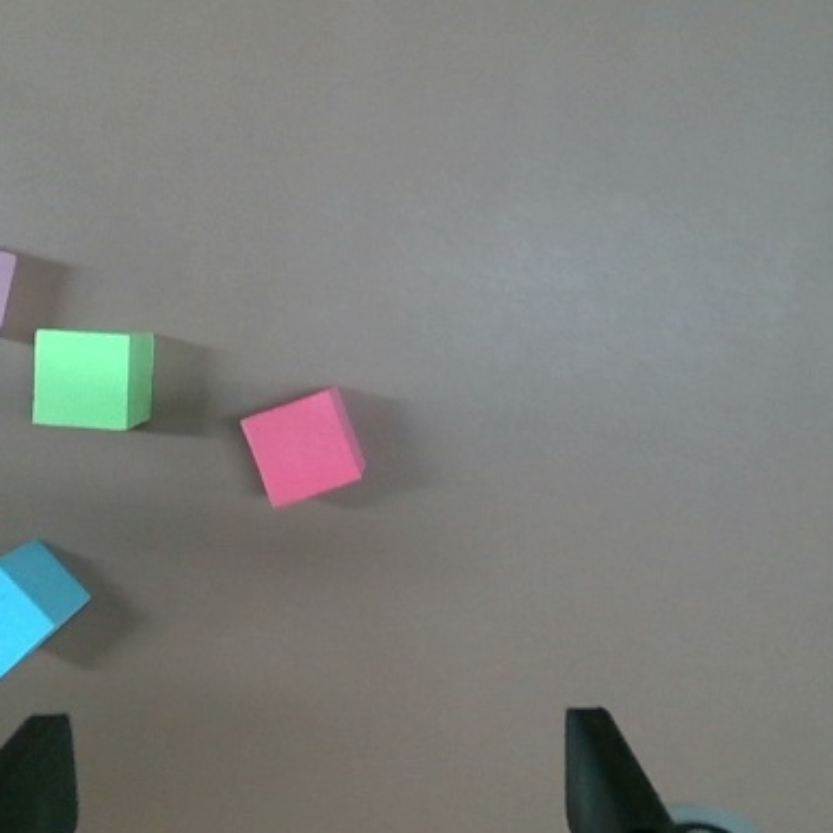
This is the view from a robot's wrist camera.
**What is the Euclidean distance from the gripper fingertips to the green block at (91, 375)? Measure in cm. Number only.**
40.6

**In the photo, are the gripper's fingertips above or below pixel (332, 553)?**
below

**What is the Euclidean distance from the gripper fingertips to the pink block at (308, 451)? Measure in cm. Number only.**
35.7

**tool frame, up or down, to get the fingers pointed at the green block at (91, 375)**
up

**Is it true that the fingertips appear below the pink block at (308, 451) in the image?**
yes

